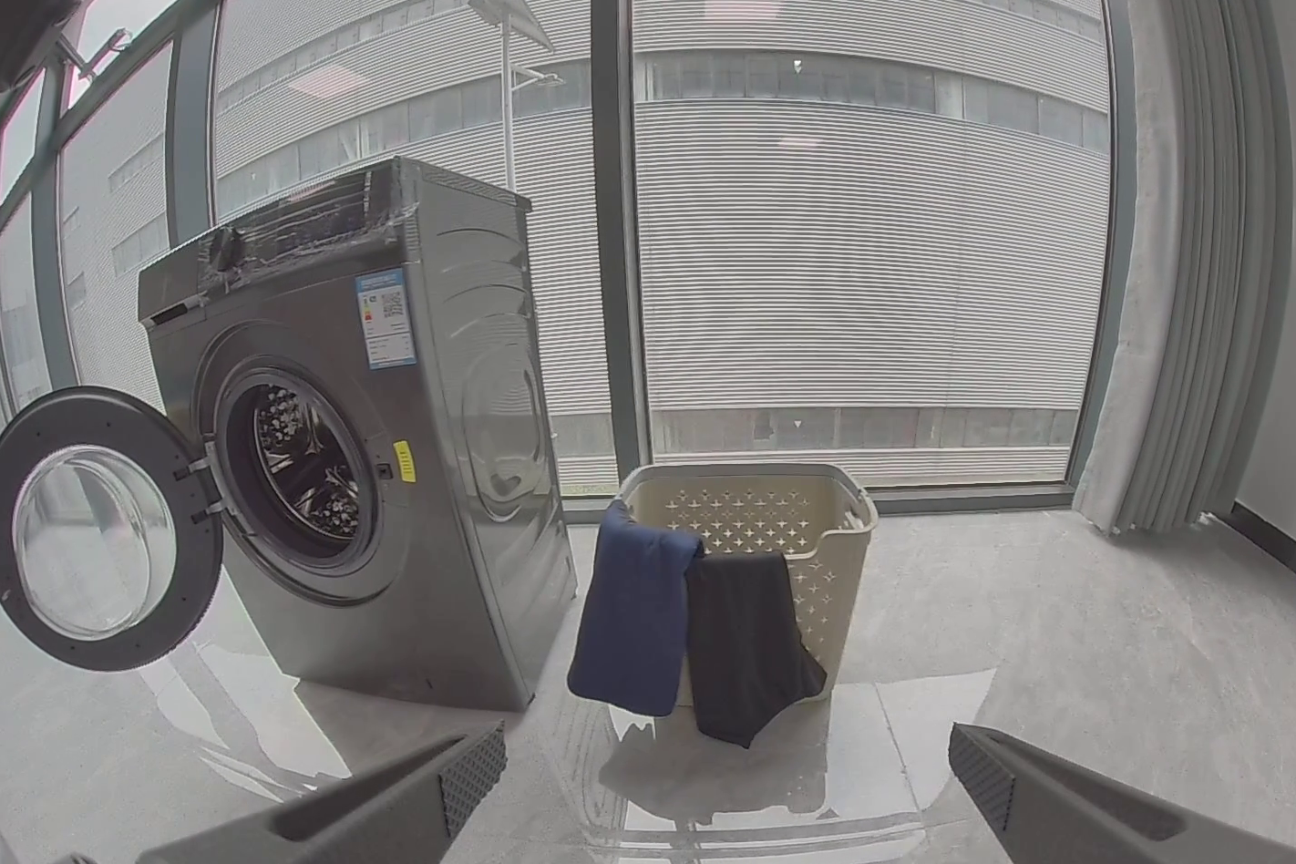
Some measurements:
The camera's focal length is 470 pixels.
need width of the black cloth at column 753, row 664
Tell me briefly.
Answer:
roughly 159 millimeters
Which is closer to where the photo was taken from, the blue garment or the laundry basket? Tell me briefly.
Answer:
The blue garment, by the look of it.
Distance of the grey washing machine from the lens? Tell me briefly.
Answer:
Roughly 527 millimeters.
